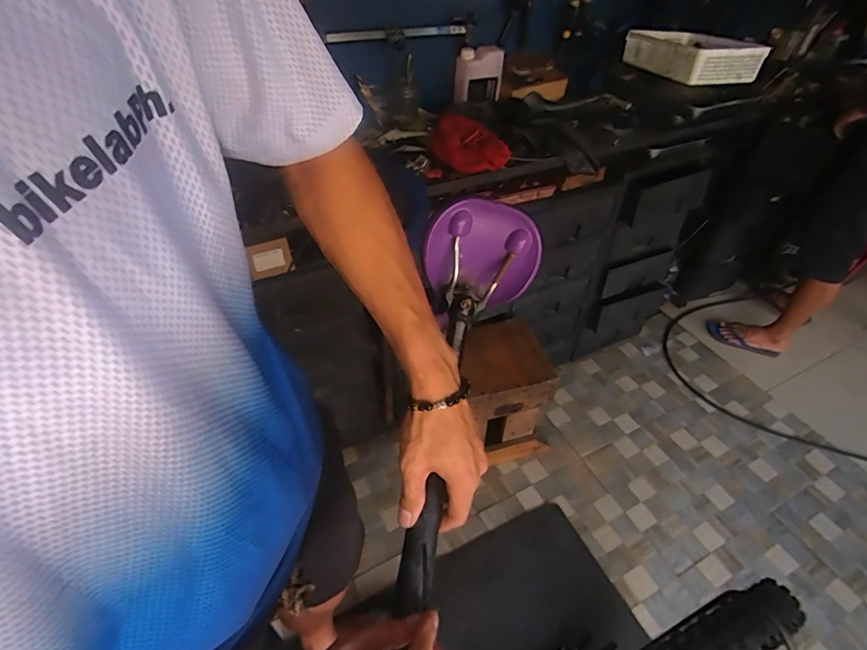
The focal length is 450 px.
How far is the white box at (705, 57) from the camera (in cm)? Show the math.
Endpoints: (624, 47), (759, 70)
Real span ≈ 40.5 cm
Apparent span = √((759 − 624)² + (70 − 47)²) = 137 px
Distance = focal length × real span / apparent span = 450 × 40.5 / 137 = 133.0 cm
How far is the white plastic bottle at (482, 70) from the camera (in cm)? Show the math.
Endpoints: (479, 46), (479, 101)
Real span ≈ 15.6 cm
Apparent span = 101 − 46 = 55 px
Distance = focal length × real span / apparent span = 450 × 15.6 / 55 = 127.6 cm
